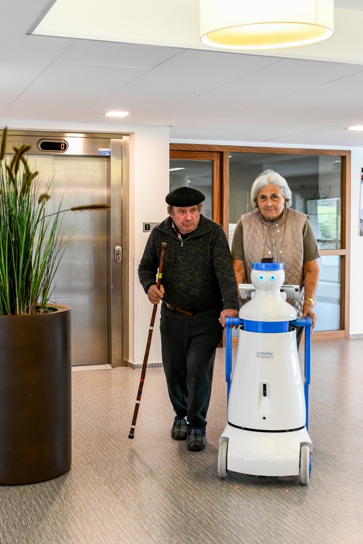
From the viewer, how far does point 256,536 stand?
264 cm

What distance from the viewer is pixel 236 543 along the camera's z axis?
8.47 ft

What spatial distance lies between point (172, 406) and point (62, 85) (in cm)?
241

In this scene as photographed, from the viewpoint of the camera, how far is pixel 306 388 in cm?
335

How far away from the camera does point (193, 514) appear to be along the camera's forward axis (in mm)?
2848

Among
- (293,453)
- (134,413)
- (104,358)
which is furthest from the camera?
(104,358)

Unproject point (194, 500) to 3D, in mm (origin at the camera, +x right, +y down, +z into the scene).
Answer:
(61, 1097, 3002)

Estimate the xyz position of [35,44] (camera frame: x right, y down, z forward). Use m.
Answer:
(-0.77, -1.20, 3.29)

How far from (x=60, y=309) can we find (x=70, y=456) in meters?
0.80

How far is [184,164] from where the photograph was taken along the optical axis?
683 centimetres

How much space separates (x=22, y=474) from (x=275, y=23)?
8.12ft

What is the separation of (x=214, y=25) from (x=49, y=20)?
38.7 inches

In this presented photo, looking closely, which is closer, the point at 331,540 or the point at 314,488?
the point at 331,540

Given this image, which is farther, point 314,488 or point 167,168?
point 167,168

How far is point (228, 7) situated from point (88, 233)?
3679mm

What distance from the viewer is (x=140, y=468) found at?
3412mm

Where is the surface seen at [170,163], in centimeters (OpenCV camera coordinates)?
(-11, -117, 677)

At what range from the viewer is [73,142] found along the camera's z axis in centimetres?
580

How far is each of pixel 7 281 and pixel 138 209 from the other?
2.87m

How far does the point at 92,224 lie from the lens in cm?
599

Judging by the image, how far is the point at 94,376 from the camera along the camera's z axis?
18.4 ft

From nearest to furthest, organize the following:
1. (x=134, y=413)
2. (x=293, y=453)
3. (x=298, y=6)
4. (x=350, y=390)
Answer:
(x=298, y=6)
(x=293, y=453)
(x=134, y=413)
(x=350, y=390)

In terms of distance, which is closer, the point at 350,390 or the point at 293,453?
the point at 293,453
